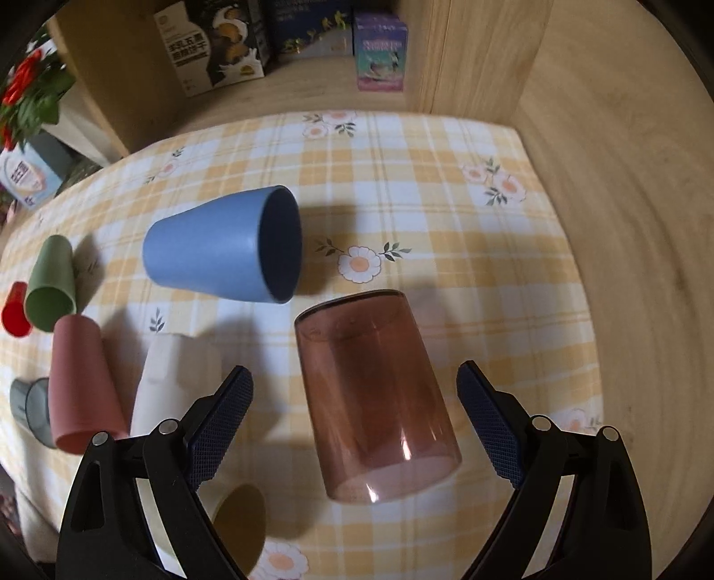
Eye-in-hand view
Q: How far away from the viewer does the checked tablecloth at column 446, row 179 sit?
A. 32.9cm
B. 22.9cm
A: B
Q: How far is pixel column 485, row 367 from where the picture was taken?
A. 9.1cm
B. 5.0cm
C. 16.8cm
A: C
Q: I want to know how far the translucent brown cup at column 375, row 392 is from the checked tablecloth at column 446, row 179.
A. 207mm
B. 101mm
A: A
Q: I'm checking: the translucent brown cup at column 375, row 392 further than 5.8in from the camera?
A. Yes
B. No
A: B
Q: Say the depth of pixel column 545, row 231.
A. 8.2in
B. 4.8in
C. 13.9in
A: A
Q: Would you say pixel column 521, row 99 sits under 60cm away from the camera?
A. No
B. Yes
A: B
